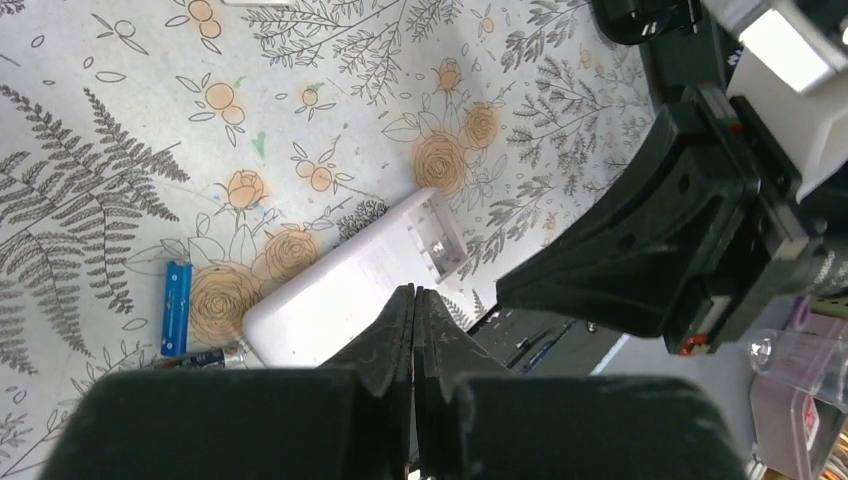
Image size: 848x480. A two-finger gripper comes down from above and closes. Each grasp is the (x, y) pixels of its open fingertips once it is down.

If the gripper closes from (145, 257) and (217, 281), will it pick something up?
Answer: Yes

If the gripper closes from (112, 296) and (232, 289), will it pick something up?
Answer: Yes

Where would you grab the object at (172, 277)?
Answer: [[134, 307], [215, 306]]

